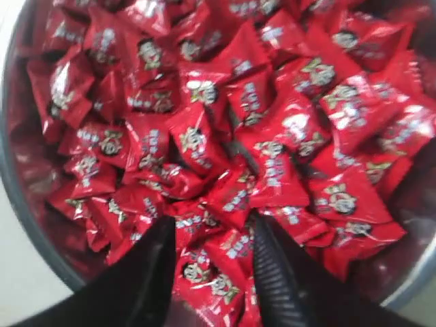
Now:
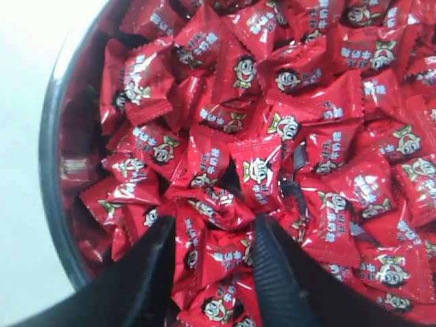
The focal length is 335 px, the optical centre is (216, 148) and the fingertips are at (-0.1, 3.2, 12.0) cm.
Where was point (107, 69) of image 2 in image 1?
[34, 87]
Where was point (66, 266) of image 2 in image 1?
[54, 264]
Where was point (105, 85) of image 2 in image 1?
[38, 100]
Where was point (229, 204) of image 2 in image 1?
[176, 175]
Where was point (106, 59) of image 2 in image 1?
[31, 79]
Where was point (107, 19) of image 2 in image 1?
[20, 45]
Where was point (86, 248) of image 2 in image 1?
[66, 243]
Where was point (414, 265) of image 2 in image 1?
[360, 188]
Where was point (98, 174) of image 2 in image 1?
[64, 178]
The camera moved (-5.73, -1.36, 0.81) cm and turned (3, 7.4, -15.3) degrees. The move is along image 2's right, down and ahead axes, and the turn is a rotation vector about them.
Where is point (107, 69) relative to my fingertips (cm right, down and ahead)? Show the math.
Match in image 1: (34, 87)
Lens distortion: small
With the camera's turn undone = (34, 87) rotated by (-3, -7.4, 15.3) degrees = (-1, 46)
Shift in x = -1 - 107 = -108 px
Pixels from centre = -1 - 216 = -217 px
Depth = (focal length * move right - pixels from centre * move ahead) / shift = (335 * (-5.73) - (-217) * 0.81) / (-108) = (-1919.55 - (-175.77)) / (-108) = -1743.78 / (-108) = 16.1 cm
Right of the camera = (x - centre x) * depth / focal length = (107 - 216) * 16.1 / 335 = -5.2 cm
Down from the camera = (y - centre y) * depth / focal length = (69 - 148) * 16.1 / 335 = -3.8 cm
Offset = (right, down, depth) - fingertips = (-5.2, -3.8, 16.1) - (-0.1, 3.2, 12.0) = (-5.1, -7.0, 4.1) cm
Between the fingers? no
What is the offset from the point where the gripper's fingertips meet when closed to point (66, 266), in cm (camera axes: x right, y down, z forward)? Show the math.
Match in image 1: (54, 264)
Lens distortion: small
With the camera's turn undone = (54, 264) rotated by (-3, -7.4, 15.3) degrees = (-37, 236)
Shift in x = -37 - 66 = -103 px
Pixels from centre = -37 - 216 = -253 px
Depth = (focal length * move right - pixels from centre * move ahead) / shift = (335 * (-5.73) - (-253) * 0.81) / (-103) = (-1919.55 - (-204.93)) / (-103) = -1714.62 / (-103) = 16.6 cm
Right of the camera = (x - centre x) * depth / focal length = (66 - 216) * 16.6 / 335 = -7.4 cm
Down from the camera = (y - centre y) * depth / focal length = (266 - 148) * 16.6 / 335 = 5.8 cm
Offset = (right, down, depth) - fingertips = (-7.4, 5.8, 16.6) - (-0.1, 3.2, 12.0) = (-7.3, 2.6, 4.6) cm
Between the fingers? no
